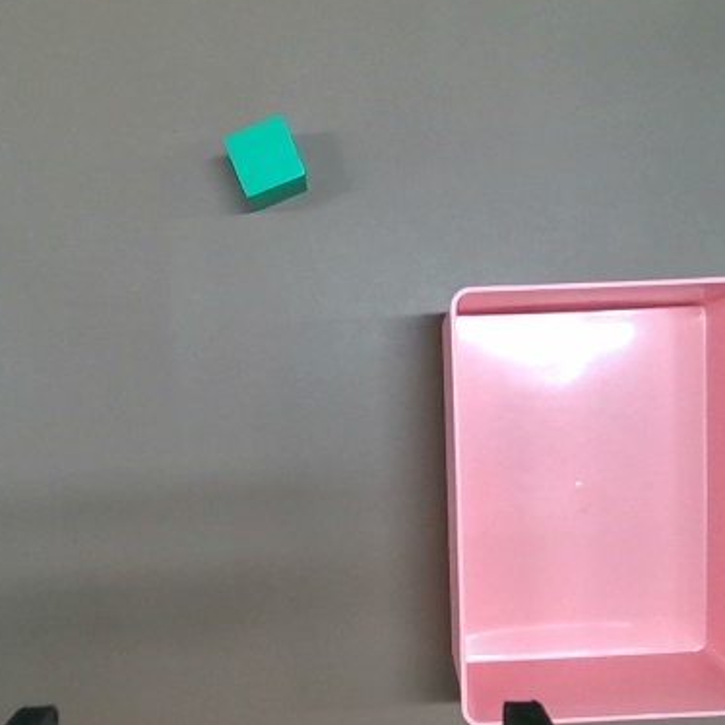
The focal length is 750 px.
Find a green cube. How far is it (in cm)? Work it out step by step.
Pixel: (264, 157)
Edge pixels: (252, 127), (282, 200)
Span in the image = √((282 - 252)² + (200 - 127)²) = 79 px
True span ≈ 5.9 cm
Depth = focal length · true span / span in the image = 750 · 5.9 / 79 = 56.0 cm
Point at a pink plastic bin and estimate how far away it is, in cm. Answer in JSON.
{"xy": [619, 409], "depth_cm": 63.3}
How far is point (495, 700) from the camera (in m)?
0.589
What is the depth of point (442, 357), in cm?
63.1
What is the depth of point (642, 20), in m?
0.605
